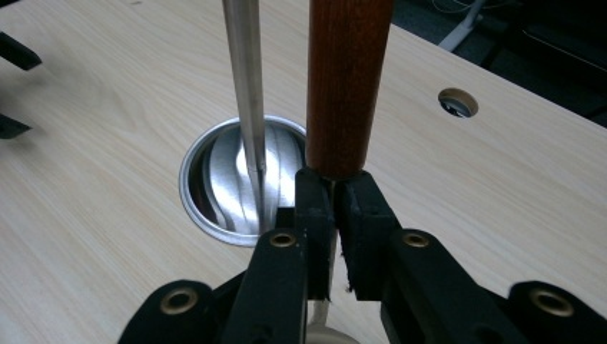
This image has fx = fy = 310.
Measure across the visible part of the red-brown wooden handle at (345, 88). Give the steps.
Real size ≈ 1.7 cm
Edge pixels: (308, 86), (377, 90)
Apparent size = √((377 - 308)² + (90 - 86)²) = 69 px
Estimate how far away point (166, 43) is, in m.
0.396
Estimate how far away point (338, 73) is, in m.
0.073
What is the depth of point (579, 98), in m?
1.243
